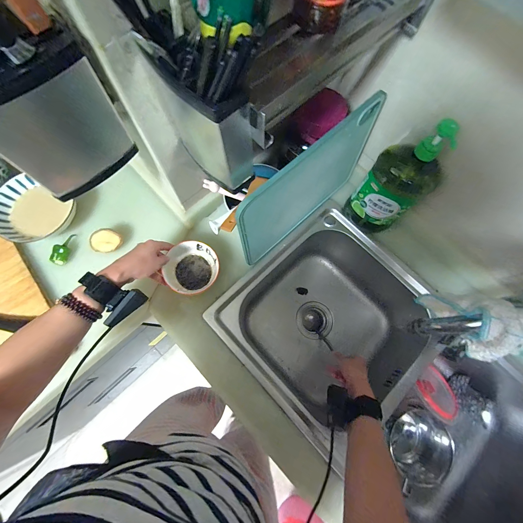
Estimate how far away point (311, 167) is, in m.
0.502
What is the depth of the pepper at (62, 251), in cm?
56.8
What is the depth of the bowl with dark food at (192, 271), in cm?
53.7
